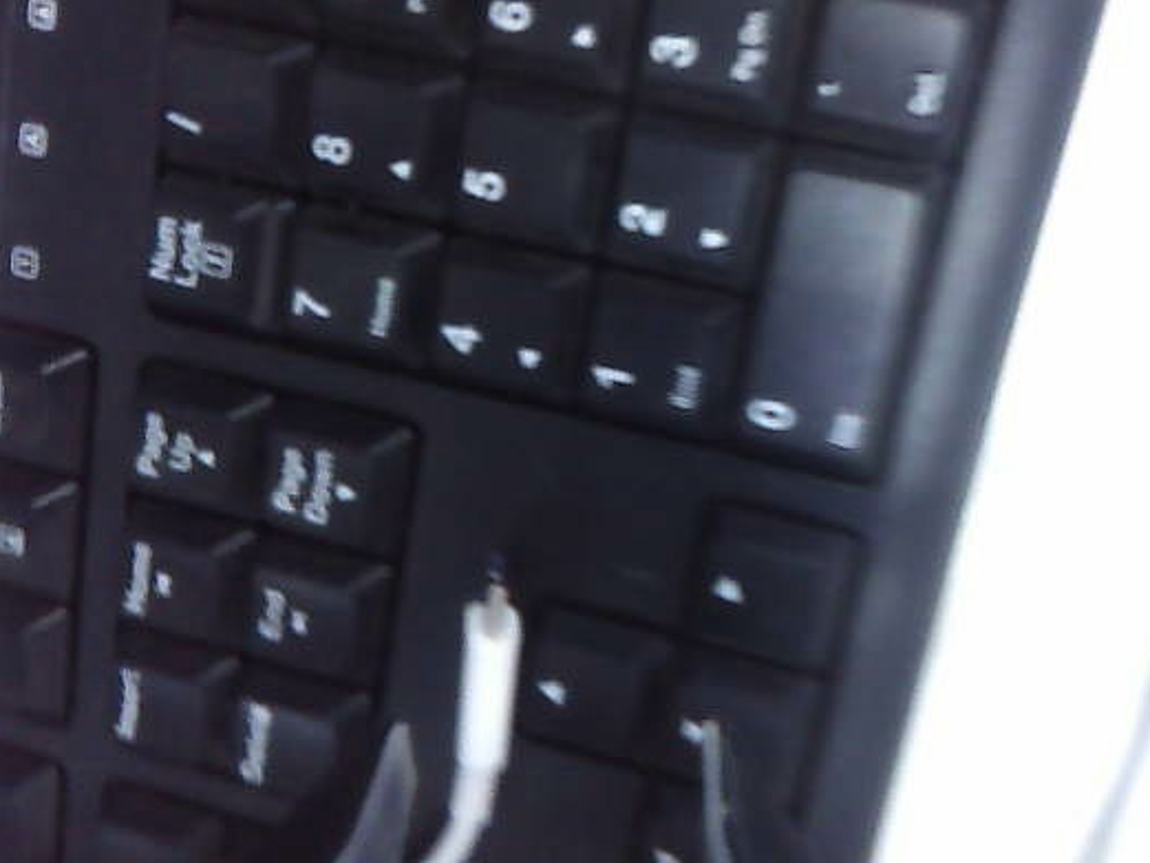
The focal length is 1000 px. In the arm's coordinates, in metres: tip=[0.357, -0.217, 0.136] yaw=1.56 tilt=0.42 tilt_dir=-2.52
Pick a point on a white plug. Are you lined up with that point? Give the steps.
White plug: pixel (486, 676)
Where the gripper would land: (635, 606)
Gap right in the image ≈ -0.016 m
Gap up in the image ≈ -0.007 m
Image right, in the arm's axes = (cos(yaw), sin(yaw)) = (cos(1.56), sin(1.56)) = (0.011, 1.000)
Image up, in the arm's axes = (-sin(yaw), cos(yaw)) = (-1.000, 0.011)
Move = gap right * image right + gap up * image up = -0.016 * (0.011, 1.000) + (-0.007) * (-1.000, 0.011) = (0.007, -0.016) m
New position = tip + move = (0.357, -0.217) + (0.007, -0.016) = (0.364, -0.233) m
Distance to move = sqrt(0.007^2 + (-0.016)^2) = 0.017 m
Lined up (within 0.02 m)? 0.017 < 0.02, so yes
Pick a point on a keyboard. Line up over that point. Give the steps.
Keyboard: pixel (590, 133)
Where the gripper would land: (635, 606)
Gap right in the image ≈ -0.007 m
Gap up in the image ≈ 0.056 m
Image right, in the arm's axes = (cos(yaw), sin(yaw)) = (cos(1.56), sin(1.56)) = (0.011, 1.000)
Image up, in the arm's axes = (-sin(yaw), cos(yaw)) = (-1.000, 0.011)
Move = gap right * image right + gap up * image up = -0.007 * (0.011, 1.000) + 0.056 * (-1.000, 0.011) = (-0.056, -0.006) m
New position = tip + move = (0.357, -0.217) + (-0.056, -0.006) = (0.301, -0.223) m
Distance to move = sqrt((-0.056)^2 + (-0.006)^2) = 0.056 m
Lined up to begin with (within 0.02 m)? 0.056 >= 0.02, so no
